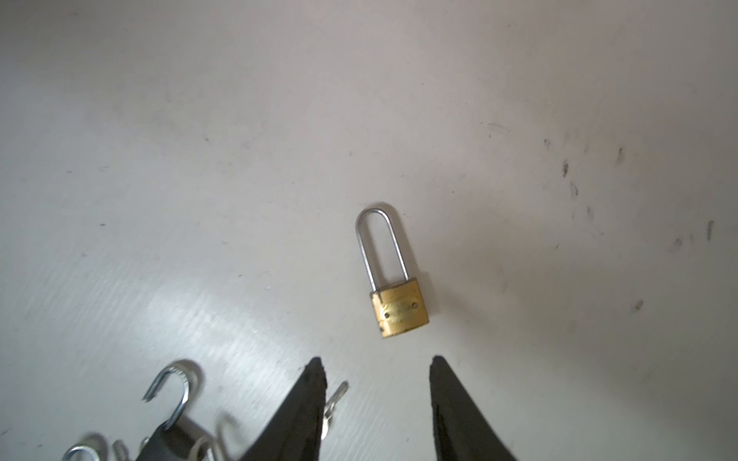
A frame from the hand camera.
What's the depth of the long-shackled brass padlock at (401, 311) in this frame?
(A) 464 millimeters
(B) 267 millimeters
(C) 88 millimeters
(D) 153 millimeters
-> D
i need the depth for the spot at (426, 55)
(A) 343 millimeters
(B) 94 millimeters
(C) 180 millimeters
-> C
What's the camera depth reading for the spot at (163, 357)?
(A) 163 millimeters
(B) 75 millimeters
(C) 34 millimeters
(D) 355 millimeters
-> A
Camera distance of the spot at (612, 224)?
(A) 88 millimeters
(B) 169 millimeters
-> B
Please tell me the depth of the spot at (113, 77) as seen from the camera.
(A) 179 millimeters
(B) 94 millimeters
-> A
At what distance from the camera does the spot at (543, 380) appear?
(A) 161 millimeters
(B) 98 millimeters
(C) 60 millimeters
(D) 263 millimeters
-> A
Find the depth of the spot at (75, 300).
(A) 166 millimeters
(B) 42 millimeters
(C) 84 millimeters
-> A
